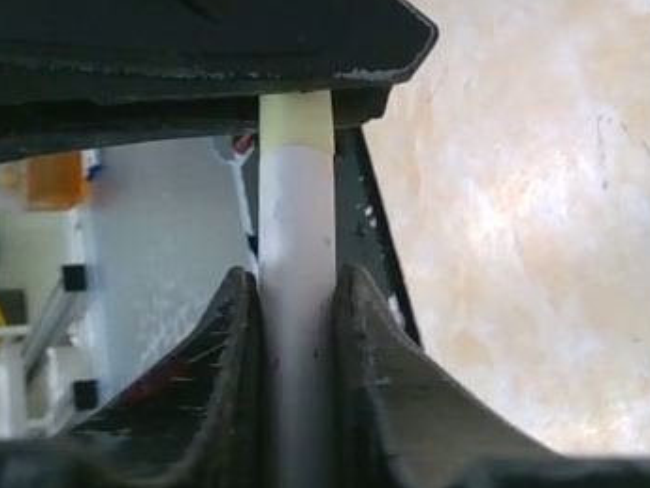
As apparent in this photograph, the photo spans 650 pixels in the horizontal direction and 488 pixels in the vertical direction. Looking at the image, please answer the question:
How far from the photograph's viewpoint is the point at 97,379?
0.800 metres

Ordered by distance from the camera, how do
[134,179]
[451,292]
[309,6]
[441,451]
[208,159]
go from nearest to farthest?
[441,451]
[309,6]
[451,292]
[208,159]
[134,179]

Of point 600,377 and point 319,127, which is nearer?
point 319,127

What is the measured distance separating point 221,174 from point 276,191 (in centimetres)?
39.4

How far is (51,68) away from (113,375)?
0.667 m

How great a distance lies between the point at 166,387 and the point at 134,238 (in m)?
0.609

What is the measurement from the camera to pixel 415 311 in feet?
1.150

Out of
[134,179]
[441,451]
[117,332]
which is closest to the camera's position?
[441,451]

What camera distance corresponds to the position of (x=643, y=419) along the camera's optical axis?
0.821 feet

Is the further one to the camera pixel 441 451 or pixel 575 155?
pixel 575 155

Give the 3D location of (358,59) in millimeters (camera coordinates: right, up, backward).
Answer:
(5, 30, -131)

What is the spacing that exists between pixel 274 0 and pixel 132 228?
1.896 ft

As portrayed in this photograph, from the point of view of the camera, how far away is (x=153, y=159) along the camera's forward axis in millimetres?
636

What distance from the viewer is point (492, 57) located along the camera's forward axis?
0.301m

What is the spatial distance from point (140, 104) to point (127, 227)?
0.577m

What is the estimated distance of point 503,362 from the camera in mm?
304

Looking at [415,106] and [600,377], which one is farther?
[415,106]

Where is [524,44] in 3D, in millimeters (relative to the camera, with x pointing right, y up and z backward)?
(71, 72, -286)

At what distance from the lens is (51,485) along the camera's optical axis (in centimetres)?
3.7

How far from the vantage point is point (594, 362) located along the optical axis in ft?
0.872

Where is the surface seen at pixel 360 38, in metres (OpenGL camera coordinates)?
(0.006, 0.034, -0.132)

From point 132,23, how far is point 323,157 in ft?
0.122

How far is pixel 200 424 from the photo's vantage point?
0.084 meters
